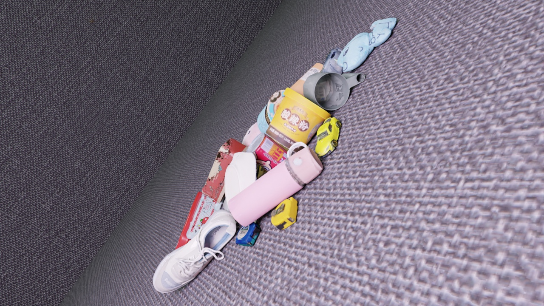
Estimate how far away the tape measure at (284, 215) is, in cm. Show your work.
Opposite edges: (285, 199), (285, 228)
Actual size across the view ≈ 5.5 cm
Apparent size = 228 − 199 = 29 px
Focal length ≈ 390 px
Depth = focal length × actual size ÷ apparent size = 390 × 5.5 ÷ 29 = 74.0 cm
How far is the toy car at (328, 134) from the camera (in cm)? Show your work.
Opposite edges: (331, 117), (323, 157)
Actual size across the view ≈ 8.4 cm
Apparent size = √((331 − 323)² + (157 − 117)²) = 41 px
Depth = focal length × actual size ÷ apparent size = 390 × 8.4 ÷ 41 = 79.9 cm
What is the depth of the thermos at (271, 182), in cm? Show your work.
Opposite edges: (235, 220), (314, 152)
Actual size across the view ≈ 20.7 cm
Apparent size = √((314 − 235)² + (220 − 152)²) = 104 px
Depth = focal length × actual size ÷ apparent size = 390 × 20.7 ÷ 104 = 77.6 cm
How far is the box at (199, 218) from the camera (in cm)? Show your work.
Opposite edges: (205, 194), (177, 248)
Actual size across the view ≈ 17.6 cm
Apparent size = √((205 − 177)² + (248 − 194)²) = 61 px
Depth = focal length × actual size ÷ apparent size = 390 × 17.6 ÷ 61 = 112.5 cm
